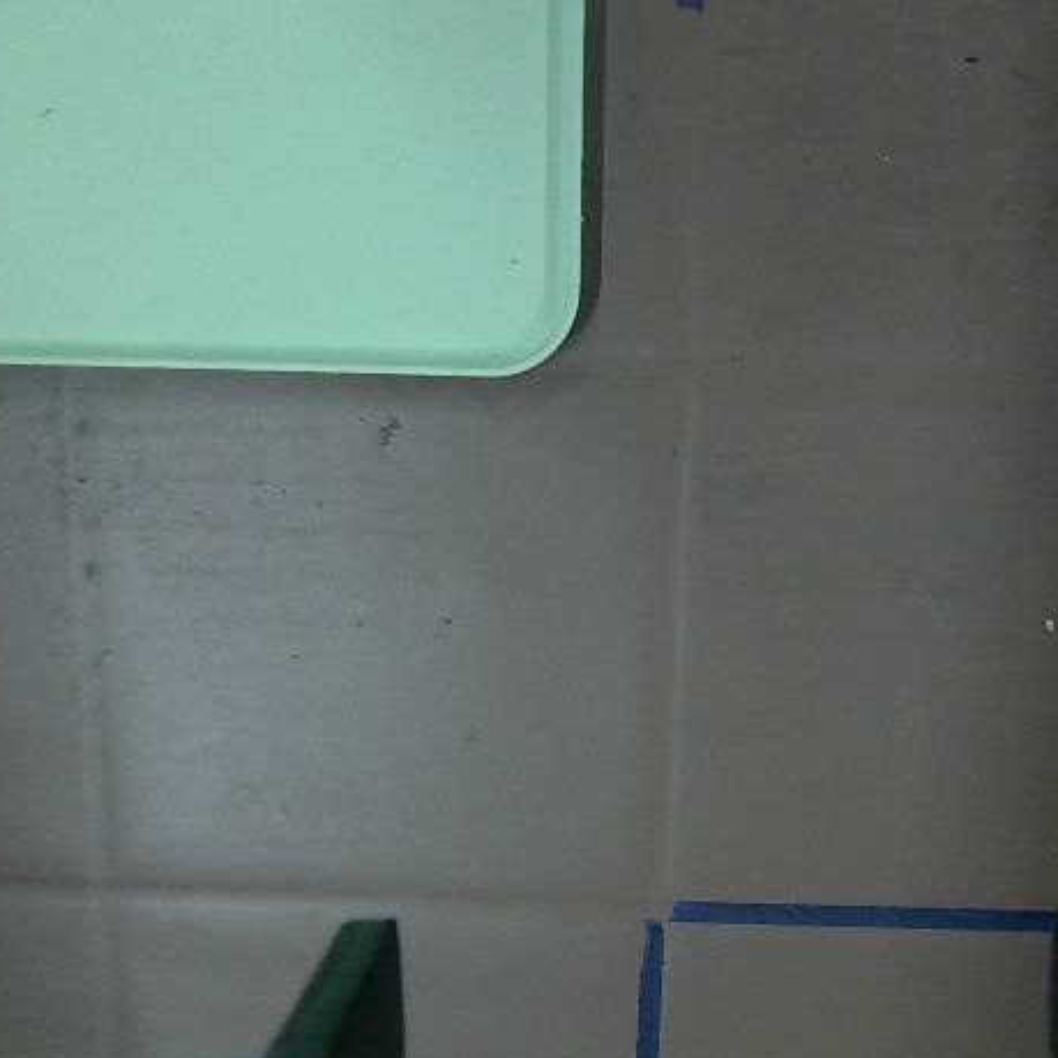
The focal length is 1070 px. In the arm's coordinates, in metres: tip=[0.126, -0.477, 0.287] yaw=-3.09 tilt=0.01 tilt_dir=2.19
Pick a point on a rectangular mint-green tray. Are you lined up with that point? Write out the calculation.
Rectangular mint-green tray: at (326, 185)
Spot straight below the gripper: (670, 616)
Offset right in the picture: about -0.130 m
Offset up in the picture: about 0.174 m
Picture right, in the arm's axes = (cos(yaw), sin(yaw)) = (cos(-3.09), sin(-3.09)) = (-0.999, -0.052)
Picture up, in the arm's axes = (-sin(yaw), cos(yaw)) = (0.052, -0.999)
Move = offset right * picture right + offset up * picture up = -0.130 * (-0.999, -0.052) + 0.174 * (0.052, -0.999) = (0.139, -0.167) m
Target = tip + move = (0.126, -0.477) + (0.139, -0.167) = (0.265, -0.644) m
Distance to move = sqrt(0.139^2 + (-0.167)^2) = 0.217 m
Lined up (within 0.02 m)? 0.217 >= 0.02, so no
